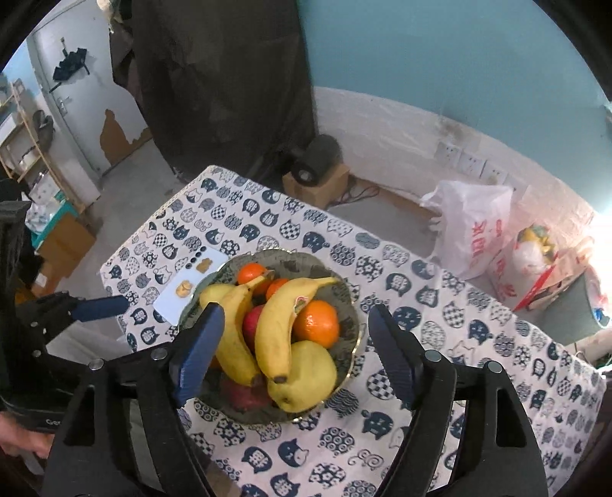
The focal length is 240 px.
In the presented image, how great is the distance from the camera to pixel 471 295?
0.882ft

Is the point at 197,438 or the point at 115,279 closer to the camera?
the point at 197,438

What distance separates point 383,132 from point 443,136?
222mm

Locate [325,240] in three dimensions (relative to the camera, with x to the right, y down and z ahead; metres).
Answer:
(0.048, -0.011, 0.379)

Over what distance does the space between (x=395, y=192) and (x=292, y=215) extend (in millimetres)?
635

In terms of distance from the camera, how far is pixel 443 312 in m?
0.27

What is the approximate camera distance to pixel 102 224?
47.87 inches

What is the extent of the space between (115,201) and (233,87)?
141.8 cm

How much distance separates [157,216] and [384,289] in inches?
19.81

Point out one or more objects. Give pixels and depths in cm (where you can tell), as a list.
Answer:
- patterned bowl [348,323]: 26.9 cm
- pale phone [192,290]

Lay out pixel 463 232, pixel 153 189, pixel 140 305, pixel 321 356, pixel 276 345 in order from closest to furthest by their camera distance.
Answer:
pixel 276 345, pixel 321 356, pixel 140 305, pixel 463 232, pixel 153 189

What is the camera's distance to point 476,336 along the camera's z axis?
0.24m

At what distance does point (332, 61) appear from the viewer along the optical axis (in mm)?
626

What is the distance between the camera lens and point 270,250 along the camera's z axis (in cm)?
35.1

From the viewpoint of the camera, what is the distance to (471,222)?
1.741ft

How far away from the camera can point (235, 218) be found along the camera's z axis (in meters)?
0.46

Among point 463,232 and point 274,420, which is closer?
point 274,420

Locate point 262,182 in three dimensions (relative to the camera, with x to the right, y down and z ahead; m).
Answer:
(-0.125, -0.246, 0.866)
